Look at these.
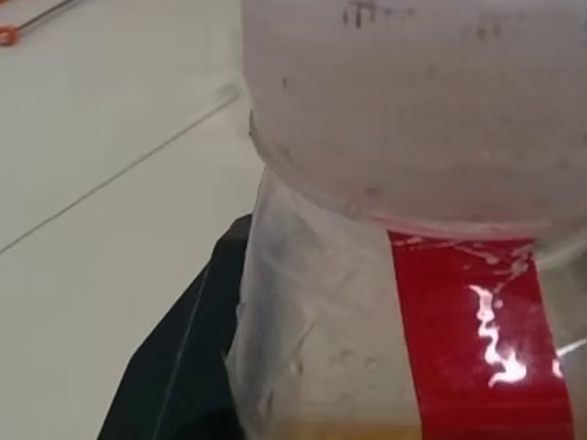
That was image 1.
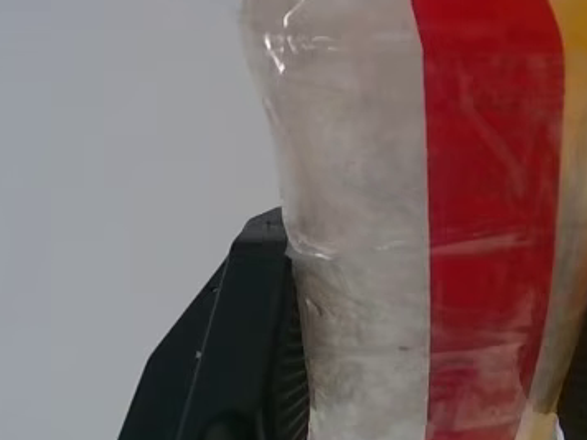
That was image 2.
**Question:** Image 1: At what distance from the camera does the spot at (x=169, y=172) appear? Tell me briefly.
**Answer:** 13.7 inches, roughly.

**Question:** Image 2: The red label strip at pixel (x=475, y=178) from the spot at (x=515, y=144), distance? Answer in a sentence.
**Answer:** I'd say 0.2 inches.

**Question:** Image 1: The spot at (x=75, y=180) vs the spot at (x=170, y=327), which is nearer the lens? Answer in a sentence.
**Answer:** That would be the spot at (x=170, y=327).

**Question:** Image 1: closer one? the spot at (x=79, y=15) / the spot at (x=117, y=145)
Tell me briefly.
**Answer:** The spot at (x=117, y=145), I think.

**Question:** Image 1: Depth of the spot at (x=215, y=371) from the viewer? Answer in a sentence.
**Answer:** It's about 2.5 inches away.

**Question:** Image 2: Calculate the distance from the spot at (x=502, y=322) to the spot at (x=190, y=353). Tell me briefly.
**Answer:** Around 1.3 inches.

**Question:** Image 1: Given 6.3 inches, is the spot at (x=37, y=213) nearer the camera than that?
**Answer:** No

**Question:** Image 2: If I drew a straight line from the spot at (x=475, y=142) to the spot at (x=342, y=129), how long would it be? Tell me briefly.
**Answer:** ~0.5 inches

